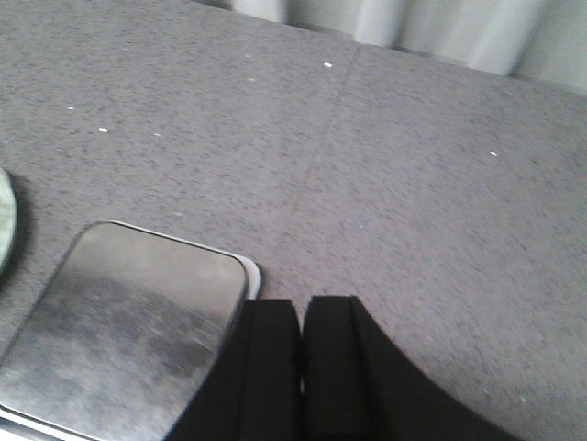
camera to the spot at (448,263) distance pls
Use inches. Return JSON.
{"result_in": 15.1}
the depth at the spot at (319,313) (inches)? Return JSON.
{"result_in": 4.1}
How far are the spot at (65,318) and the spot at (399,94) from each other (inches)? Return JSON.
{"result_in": 14.7}
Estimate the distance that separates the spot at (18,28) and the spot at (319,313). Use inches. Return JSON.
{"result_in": 22.2}
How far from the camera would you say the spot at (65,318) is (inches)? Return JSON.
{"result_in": 12.3}
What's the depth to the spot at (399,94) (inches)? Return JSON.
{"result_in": 18.9}
